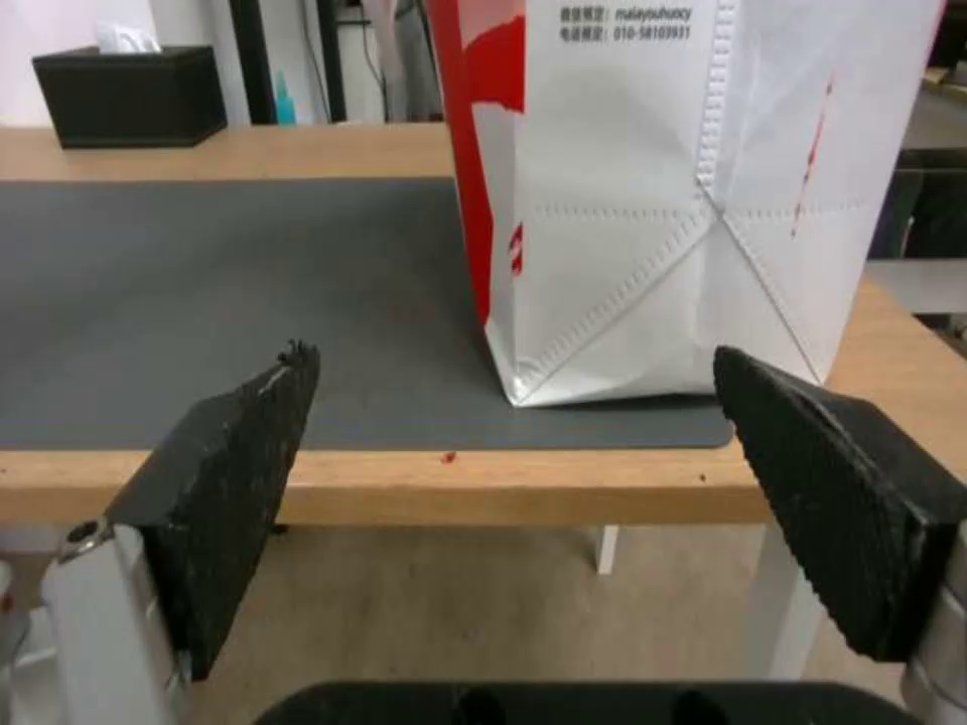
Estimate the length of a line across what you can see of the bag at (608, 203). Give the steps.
True size ≈ 23.0 cm
Endpoints: (460, 203), (882, 203)
Size in the image = 882 - 460 = 422 px
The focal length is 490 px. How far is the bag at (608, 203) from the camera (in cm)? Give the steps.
Distance from the camera = focal length × true size / size in the image = 490 × 23.0 / 422 = 26.7 cm
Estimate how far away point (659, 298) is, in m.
0.271
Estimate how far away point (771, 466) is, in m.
0.106
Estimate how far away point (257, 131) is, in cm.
78.5
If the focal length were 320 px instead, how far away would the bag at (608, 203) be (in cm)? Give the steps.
Distance from the camera = focal length × true size / size in the image = 320 × 23.0 / 422 = 17.4 cm
